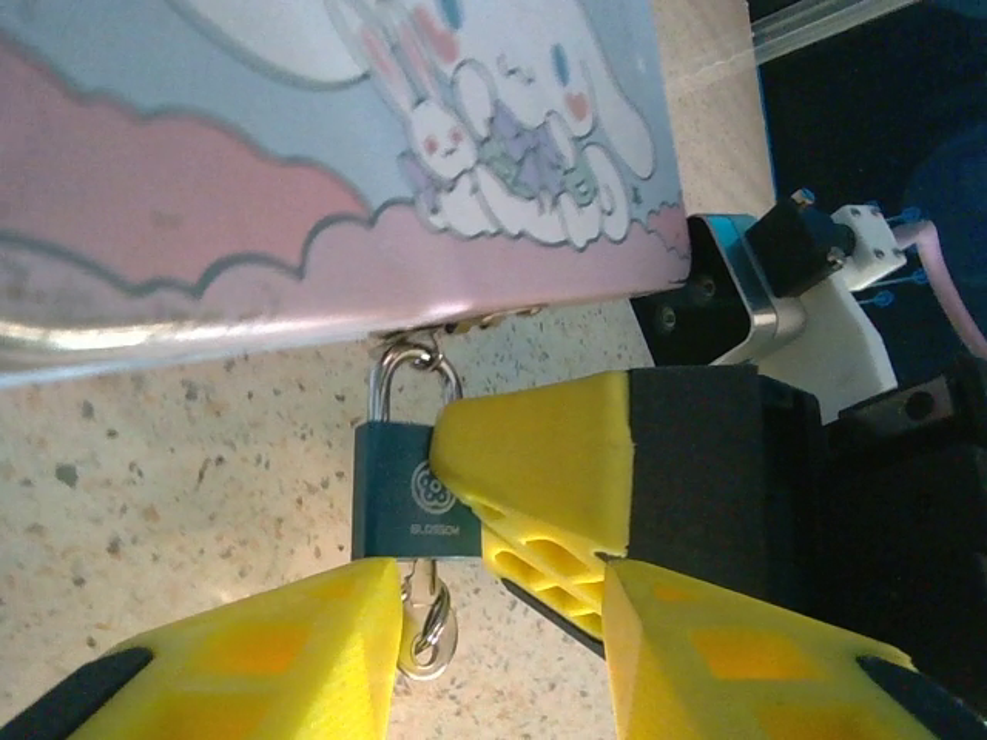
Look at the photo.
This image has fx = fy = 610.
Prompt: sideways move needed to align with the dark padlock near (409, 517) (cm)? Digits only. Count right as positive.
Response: -1.7

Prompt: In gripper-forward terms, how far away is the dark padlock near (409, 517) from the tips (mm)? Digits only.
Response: 19

